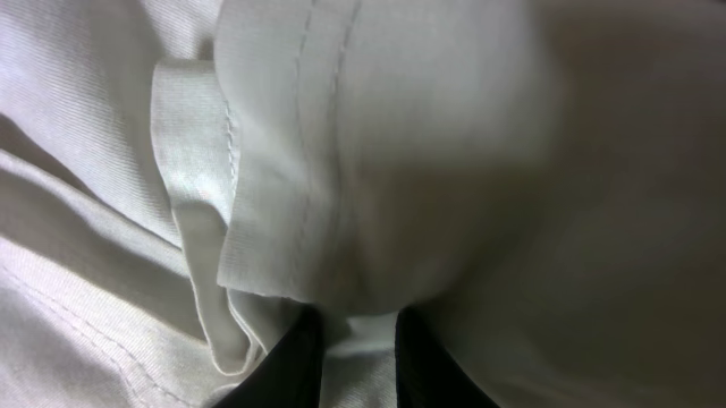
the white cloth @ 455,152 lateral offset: Right 0.8 in.
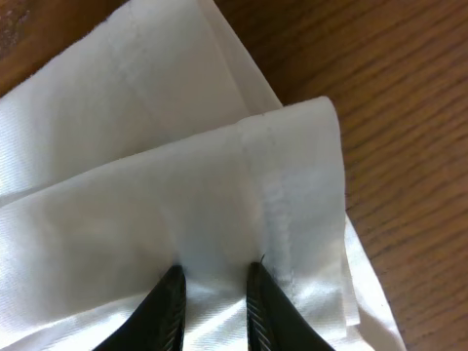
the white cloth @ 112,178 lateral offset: Left 1.1 in.
